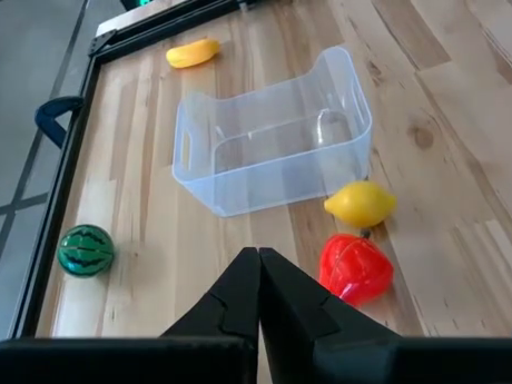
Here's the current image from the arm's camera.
<question>Does the small watermelon have a width larger than 3 cm? Return JSON.</question>
<answer>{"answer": true}</answer>
<question>Tell me: the small watermelon or the pepper at pixel 355,266, which is nearer the camera? Return JSON.</question>
<answer>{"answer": "pepper"}</answer>
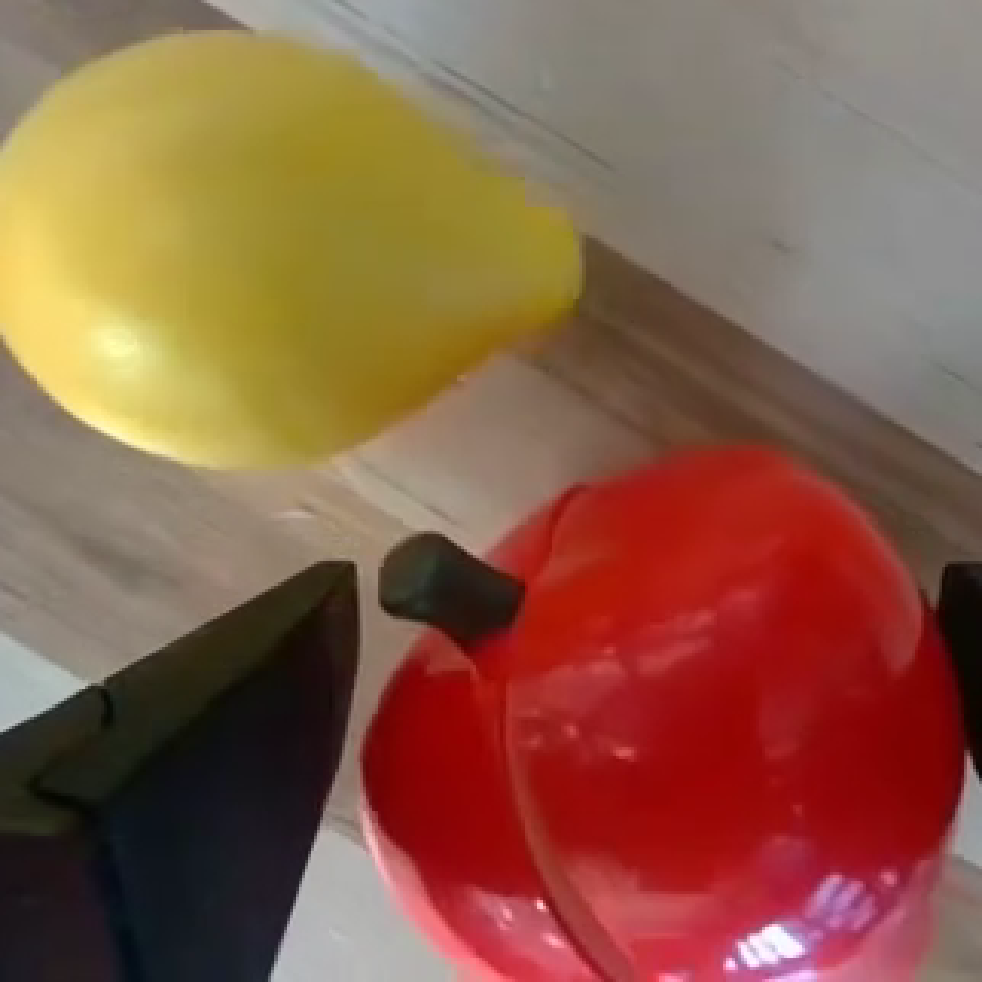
<question>Does the yellow lemon have a width larger than 10 cm? Return JSON.</question>
<answer>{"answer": false}</answer>
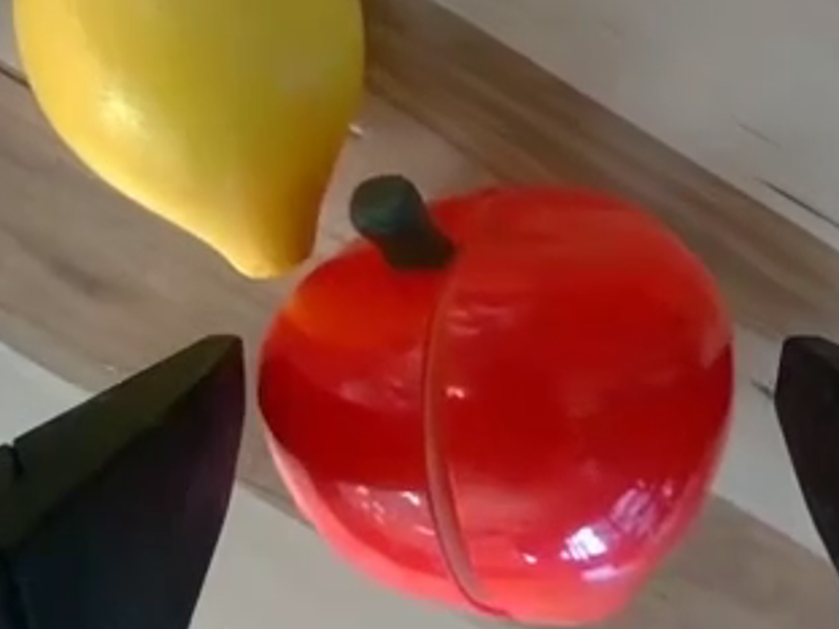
<question>Does the red tomato at pixel 495,384 have a width larger than 10 cm? Return JSON.</question>
<answer>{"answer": false}</answer>
